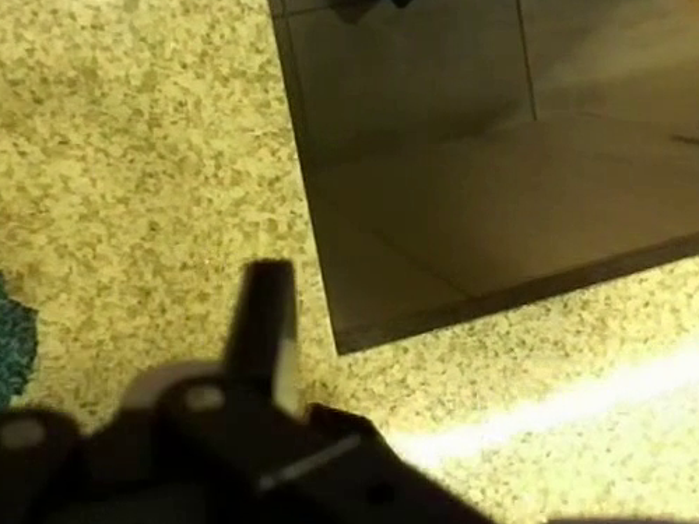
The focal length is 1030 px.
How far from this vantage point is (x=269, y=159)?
1.874ft

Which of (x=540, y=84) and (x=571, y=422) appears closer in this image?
(x=571, y=422)

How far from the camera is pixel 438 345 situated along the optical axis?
62.5 cm

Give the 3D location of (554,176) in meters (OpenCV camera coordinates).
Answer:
(0.219, -0.092, 1.084)

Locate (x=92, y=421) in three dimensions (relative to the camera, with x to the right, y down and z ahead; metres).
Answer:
(-0.141, 0.087, 0.578)

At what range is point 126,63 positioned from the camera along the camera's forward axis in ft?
1.769

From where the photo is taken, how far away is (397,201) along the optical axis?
45.46 inches

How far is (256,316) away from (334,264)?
0.777 metres

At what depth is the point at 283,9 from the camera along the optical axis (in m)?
1.408

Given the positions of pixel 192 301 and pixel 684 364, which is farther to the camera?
pixel 684 364

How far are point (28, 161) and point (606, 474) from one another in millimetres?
412

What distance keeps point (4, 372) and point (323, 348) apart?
182mm

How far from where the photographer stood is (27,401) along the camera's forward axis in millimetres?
565

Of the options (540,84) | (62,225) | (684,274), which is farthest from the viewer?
(540,84)

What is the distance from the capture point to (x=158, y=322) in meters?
0.575

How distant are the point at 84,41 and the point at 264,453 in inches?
18.26

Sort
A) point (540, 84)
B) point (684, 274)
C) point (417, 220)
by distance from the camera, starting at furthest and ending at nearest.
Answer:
point (540, 84) → point (417, 220) → point (684, 274)

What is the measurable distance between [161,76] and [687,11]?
1264mm

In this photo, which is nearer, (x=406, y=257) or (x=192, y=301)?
(x=192, y=301)

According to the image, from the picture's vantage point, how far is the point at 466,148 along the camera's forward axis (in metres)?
1.422

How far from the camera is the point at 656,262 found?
66.5 centimetres

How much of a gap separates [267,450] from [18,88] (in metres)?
0.464

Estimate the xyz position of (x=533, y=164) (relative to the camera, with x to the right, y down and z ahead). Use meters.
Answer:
(0.216, -0.115, 1.188)
